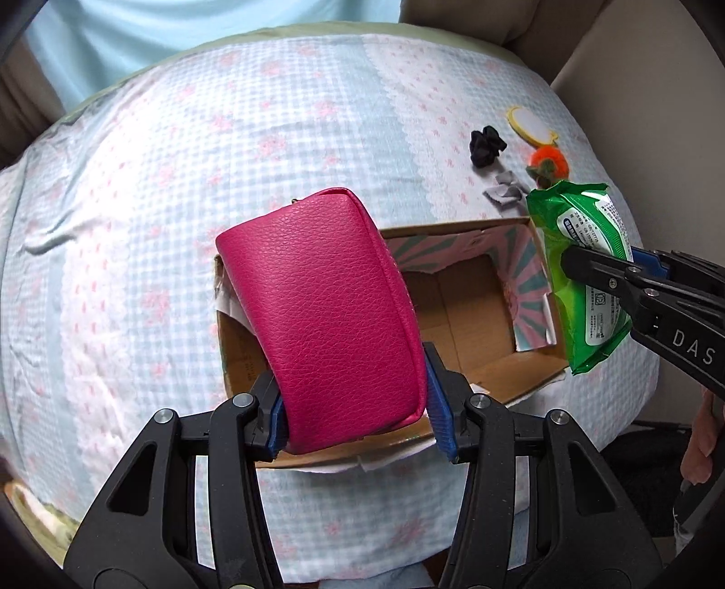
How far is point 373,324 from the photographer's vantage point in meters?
0.095

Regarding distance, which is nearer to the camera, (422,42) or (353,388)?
(353,388)

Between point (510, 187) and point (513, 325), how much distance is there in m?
0.204

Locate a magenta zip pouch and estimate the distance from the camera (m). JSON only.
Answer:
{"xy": [321, 308], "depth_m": 0.092}

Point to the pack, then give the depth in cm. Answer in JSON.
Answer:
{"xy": [575, 325], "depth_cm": 12.8}

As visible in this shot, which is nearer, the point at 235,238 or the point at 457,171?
the point at 235,238

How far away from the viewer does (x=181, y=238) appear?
30.1 cm

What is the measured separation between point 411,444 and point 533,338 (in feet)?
0.626

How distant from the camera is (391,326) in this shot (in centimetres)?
9.7

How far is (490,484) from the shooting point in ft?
0.148

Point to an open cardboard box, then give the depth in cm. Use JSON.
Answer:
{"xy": [471, 312], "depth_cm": 31.8}

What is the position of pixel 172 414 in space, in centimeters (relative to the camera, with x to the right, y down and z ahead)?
(-5.9, 4.2, 6.4)

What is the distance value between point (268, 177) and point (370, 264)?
0.971ft

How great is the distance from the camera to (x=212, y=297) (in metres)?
0.289

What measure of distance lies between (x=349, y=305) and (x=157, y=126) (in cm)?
51.6

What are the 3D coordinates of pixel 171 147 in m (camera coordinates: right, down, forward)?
(-0.304, -0.206, 0.332)

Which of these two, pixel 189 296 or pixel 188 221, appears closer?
pixel 189 296

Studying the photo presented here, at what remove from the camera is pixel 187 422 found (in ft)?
0.221

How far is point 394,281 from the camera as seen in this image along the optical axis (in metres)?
0.103

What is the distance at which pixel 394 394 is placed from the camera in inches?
3.59
